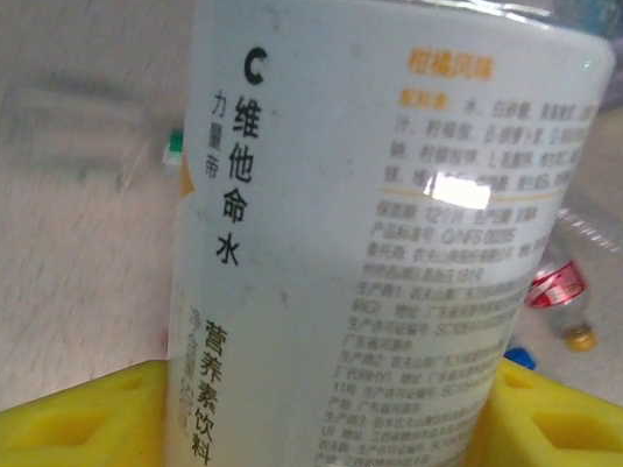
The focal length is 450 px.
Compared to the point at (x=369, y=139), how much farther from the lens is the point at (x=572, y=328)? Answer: 16.9 inches farther.
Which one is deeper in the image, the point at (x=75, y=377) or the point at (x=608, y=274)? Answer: the point at (x=608, y=274)
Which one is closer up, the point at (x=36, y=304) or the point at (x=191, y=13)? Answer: The point at (x=36, y=304) is nearer the lens.
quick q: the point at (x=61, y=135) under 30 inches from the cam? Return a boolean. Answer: true
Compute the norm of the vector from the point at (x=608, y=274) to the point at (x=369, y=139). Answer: Best guess: 24.3 inches.
